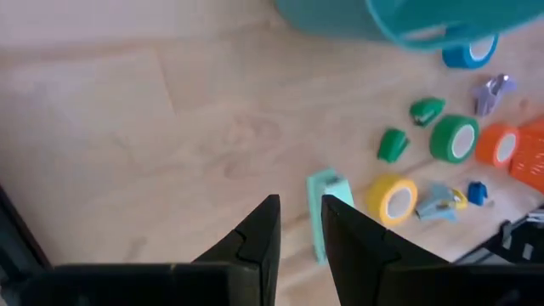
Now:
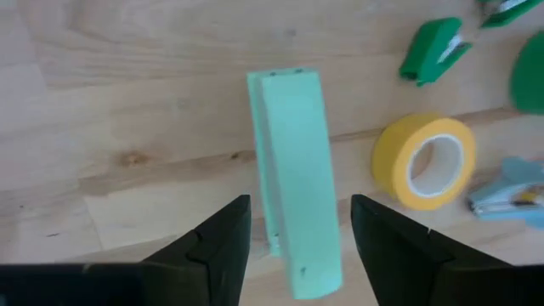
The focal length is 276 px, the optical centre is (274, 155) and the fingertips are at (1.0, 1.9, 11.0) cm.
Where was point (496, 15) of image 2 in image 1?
[420, 123]
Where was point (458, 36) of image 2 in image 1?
[404, 137]
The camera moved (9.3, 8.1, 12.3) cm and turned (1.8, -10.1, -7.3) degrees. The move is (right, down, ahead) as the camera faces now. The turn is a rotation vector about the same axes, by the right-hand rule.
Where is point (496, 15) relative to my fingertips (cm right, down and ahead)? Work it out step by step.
Same point in image 1: (420, 123)
Lens distortion: small
With the camera's turn undone = (420, 123) rotated by (-1.8, 10.1, 7.3) degrees = (492, 153)
Disparity in y = 153 − 15 = 138 px
Pixels from centre = 153 − 155 = -2 px
Depth = (focal length × move down − pixels from centre × move ahead) ÷ disparity = (276 × 8.1 − (-2) × 12.3) ÷ 138 = (2235.6 − (-24.6)) ÷ 138 = 2260.2 ÷ 138 = 16.4 cm
Right of the camera ≈ 13.4 cm
Down from the camera ≈ -8.4 cm
Offset = (right, down, depth) − fingertips = (13.4, -8.4, 16.4) − (1.0, 1.9, 11.0) = (12.4, -10.3, 5.4) cm
Between the fingers? no
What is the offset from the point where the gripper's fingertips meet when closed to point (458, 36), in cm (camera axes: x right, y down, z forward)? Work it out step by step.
Same point in image 1: (404, 137)
Lens distortion: small
With the camera's turn undone = (404, 137) rotated by (-1.8, 10.1, 7.3) degrees = (470, 166)
Disparity in y = 166 − 36 = 130 px
Pixels from centre = 166 − 155 = 11 px
Depth = (focal length × move down − pixels from centre × move ahead) ÷ disparity = (276 × 8.1 − 11 × 12.3) ÷ 130 = (2235.6 − 135.3) ÷ 130 = 2100.3 ÷ 130 = 16.2 cm
Right of the camera ≈ 11.0 cm
Down from the camera ≈ -7.1 cm
Offset = (right, down, depth) − fingertips = (11.0, -7.1, 16.2) − (1.0, 1.9, 11.0) = (10.0, -9.0, 5.2) cm
Between the fingers? no
